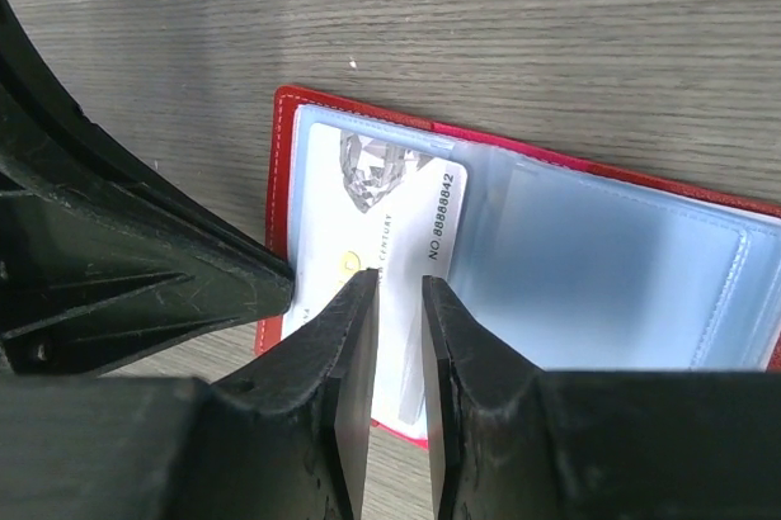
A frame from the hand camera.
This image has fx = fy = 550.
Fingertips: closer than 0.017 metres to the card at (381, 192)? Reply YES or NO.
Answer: NO.
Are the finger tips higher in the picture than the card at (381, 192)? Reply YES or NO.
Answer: NO.
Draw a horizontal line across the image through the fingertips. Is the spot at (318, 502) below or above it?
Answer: Below.
